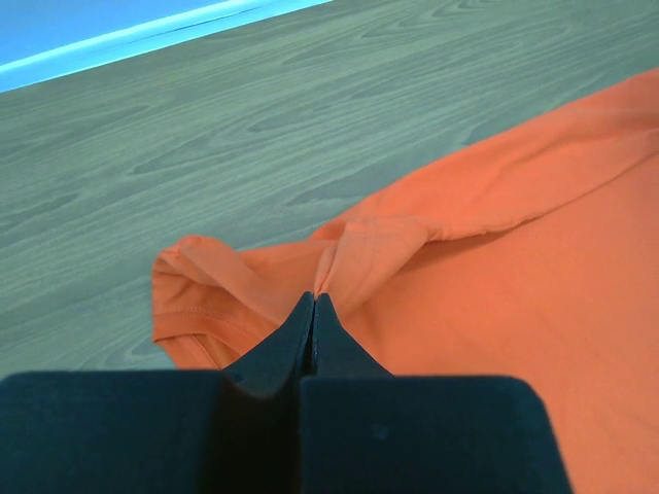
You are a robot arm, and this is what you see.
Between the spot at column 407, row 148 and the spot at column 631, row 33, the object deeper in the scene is the spot at column 631, row 33.
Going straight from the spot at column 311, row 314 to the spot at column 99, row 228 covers 0.32 metres.
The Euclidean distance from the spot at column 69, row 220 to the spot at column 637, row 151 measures 0.55 metres.
